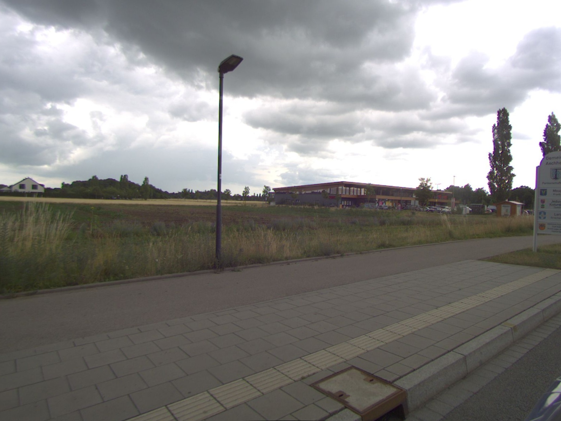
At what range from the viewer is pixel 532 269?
7.31m

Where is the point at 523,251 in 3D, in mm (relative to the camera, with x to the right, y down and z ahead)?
(7075, 1135, 9985)

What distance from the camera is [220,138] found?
7.29 meters

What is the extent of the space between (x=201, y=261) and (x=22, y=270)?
2.97 metres

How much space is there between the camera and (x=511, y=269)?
7.25m

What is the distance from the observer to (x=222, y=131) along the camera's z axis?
737 cm

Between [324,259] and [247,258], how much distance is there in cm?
205

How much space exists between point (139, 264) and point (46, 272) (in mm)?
1613

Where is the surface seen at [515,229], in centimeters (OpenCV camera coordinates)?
(1275, 100, 1861)

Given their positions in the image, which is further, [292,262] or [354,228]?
[354,228]

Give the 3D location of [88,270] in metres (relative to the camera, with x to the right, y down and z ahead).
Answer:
(-3.26, 0.97, 5.99)

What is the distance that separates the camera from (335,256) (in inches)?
366

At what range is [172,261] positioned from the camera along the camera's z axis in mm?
7414

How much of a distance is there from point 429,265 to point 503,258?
2.40m

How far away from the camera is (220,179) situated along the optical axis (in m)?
7.35

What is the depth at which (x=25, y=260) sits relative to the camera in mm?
5831

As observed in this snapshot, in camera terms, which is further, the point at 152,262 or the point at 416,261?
the point at 416,261

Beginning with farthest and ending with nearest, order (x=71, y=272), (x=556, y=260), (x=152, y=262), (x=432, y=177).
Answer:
(x=432, y=177) → (x=556, y=260) → (x=152, y=262) → (x=71, y=272)

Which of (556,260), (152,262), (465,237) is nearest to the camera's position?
(152,262)

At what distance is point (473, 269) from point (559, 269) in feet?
6.04

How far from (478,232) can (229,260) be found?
14.0 metres

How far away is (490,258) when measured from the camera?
9104mm

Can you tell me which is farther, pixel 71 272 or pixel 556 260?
pixel 556 260
